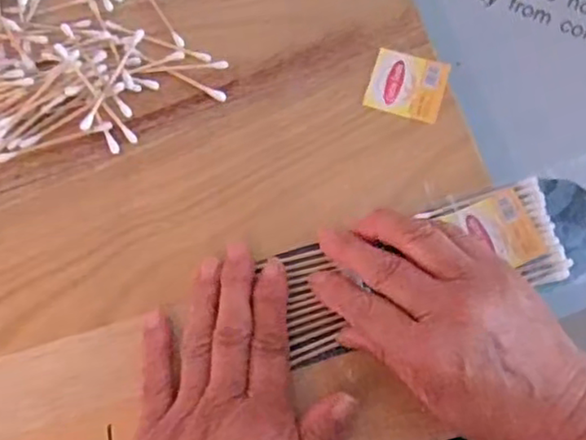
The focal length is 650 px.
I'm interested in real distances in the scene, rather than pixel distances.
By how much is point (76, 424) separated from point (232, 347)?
91 millimetres

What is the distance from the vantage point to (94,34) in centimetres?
38.5

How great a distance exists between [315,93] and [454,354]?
173mm

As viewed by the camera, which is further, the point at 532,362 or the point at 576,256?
the point at 576,256

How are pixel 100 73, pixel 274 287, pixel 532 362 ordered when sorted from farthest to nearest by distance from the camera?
pixel 100 73
pixel 274 287
pixel 532 362

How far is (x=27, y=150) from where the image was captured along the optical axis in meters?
0.38

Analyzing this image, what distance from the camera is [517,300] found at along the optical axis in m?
0.29

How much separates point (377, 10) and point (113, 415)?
0.27m

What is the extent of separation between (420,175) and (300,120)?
0.08 meters

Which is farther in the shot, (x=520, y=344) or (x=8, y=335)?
(x=8, y=335)

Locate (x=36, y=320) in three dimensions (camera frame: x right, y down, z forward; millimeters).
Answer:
(-138, 54, 357)

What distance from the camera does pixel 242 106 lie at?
377 millimetres

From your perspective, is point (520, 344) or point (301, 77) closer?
point (520, 344)

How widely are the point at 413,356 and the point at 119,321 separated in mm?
157

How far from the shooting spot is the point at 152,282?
13.95 inches

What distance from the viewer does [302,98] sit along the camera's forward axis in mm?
376

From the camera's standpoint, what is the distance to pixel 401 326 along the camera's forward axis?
0.29 m

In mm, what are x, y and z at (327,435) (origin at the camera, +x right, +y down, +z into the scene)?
(16, 101, 314)

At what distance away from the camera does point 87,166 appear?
1.231 feet

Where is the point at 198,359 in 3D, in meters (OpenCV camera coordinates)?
(-0.046, 0.068, 0.325)

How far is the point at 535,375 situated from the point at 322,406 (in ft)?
0.32

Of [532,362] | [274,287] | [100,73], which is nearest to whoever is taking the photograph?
[532,362]

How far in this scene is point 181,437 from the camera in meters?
0.31
